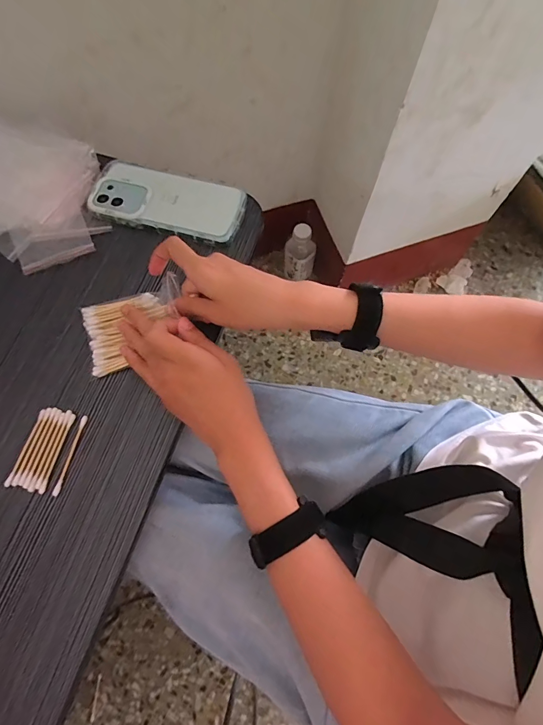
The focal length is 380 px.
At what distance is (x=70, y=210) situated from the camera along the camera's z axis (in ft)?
1.340

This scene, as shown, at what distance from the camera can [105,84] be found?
1.659 feet

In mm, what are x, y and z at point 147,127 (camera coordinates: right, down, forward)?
(-190, -361, 577)

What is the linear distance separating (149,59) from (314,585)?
641 millimetres

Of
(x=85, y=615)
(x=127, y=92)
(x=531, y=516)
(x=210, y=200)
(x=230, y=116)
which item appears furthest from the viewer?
(x=230, y=116)

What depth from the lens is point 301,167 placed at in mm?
760

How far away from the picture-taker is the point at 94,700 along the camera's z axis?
688 millimetres

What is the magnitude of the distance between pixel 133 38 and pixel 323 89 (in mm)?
294

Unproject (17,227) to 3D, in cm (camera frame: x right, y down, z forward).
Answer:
(-27.1, -14.4, 40.0)

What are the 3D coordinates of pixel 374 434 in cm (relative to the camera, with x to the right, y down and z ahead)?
(10.5, 7.4, 38.3)

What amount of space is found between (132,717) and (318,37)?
1146 mm

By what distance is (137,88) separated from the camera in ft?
1.727

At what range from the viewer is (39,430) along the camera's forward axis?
0.340 m

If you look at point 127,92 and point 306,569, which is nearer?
point 306,569

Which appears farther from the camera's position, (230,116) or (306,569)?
(230,116)

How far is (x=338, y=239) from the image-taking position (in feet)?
2.582

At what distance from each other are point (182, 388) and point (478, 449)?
0.922 ft

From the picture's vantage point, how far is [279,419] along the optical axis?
378mm

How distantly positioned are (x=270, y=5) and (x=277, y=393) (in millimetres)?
505

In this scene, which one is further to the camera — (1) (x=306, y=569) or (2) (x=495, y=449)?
(2) (x=495, y=449)

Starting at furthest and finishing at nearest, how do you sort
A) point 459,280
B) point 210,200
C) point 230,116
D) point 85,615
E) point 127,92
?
point 459,280 > point 230,116 > point 127,92 > point 210,200 > point 85,615

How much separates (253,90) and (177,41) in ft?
0.424

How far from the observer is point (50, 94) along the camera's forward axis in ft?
1.593
